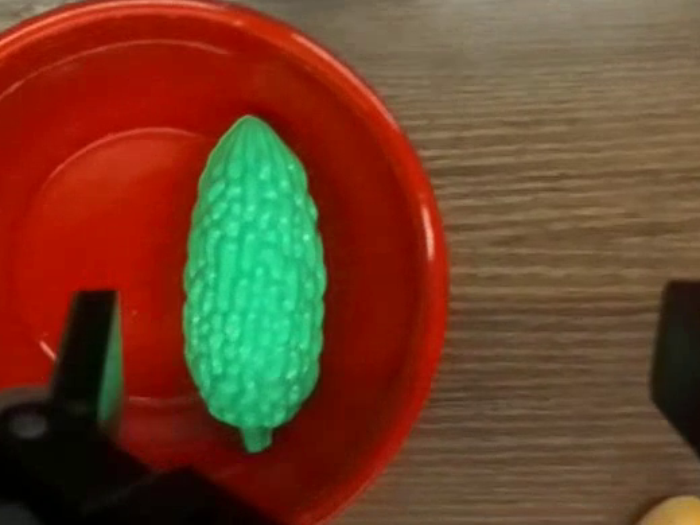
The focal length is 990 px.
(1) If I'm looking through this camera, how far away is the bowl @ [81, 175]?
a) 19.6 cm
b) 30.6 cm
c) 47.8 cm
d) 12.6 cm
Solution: b
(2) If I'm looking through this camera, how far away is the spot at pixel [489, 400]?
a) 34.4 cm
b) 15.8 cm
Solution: a
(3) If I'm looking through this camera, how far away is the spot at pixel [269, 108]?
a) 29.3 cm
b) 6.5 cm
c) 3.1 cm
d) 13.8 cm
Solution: a
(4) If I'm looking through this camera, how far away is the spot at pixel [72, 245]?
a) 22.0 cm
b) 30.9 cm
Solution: b
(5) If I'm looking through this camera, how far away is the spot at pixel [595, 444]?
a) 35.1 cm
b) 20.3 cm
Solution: a
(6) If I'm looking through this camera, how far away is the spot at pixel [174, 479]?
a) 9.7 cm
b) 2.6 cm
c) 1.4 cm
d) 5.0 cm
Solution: a
